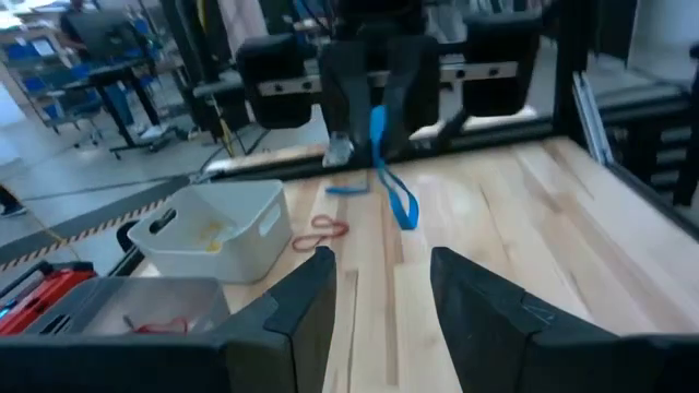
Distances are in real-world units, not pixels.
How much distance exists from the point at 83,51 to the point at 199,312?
4.74 metres

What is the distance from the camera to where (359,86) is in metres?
0.20

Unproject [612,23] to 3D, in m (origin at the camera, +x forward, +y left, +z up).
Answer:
(3.304, -2.451, 1.666)

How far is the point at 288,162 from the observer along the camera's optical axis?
2.478 ft

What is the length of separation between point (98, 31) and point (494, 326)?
5021 mm

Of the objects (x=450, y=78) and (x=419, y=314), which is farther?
(x=419, y=314)

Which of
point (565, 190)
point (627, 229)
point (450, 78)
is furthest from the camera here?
point (565, 190)

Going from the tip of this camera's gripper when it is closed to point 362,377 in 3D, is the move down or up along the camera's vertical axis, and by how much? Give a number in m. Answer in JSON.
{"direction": "down", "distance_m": 0.141}

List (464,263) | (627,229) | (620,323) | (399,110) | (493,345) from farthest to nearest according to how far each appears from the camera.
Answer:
(627,229) → (620,323) → (399,110) → (464,263) → (493,345)

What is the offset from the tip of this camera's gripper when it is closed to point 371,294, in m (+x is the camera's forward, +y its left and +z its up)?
(0.292, -0.012, -0.088)

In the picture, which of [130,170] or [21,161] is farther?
[21,161]

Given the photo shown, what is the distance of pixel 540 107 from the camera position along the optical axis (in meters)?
0.70

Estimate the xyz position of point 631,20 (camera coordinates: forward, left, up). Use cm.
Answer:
(316.7, -252.5, 162.5)

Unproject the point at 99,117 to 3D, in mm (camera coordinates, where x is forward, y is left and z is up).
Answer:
(5085, 3666, 1199)

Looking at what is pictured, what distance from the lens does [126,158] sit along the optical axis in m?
4.27

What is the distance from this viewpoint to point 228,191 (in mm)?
557

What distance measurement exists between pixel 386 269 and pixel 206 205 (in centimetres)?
33.0

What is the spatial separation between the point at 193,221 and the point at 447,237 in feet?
1.32

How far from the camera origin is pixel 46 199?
3628 millimetres

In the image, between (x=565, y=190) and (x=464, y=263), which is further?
(x=565, y=190)

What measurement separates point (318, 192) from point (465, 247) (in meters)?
0.29

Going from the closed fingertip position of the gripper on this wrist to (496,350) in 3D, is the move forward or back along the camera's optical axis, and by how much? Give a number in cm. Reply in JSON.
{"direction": "back", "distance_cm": 4.2}

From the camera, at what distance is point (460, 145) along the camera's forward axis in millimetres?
650

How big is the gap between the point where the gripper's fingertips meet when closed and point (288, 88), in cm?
16.5

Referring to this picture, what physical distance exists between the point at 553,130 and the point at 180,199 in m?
0.65

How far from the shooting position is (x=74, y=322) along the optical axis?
386 mm

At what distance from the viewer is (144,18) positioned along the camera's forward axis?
4.38m
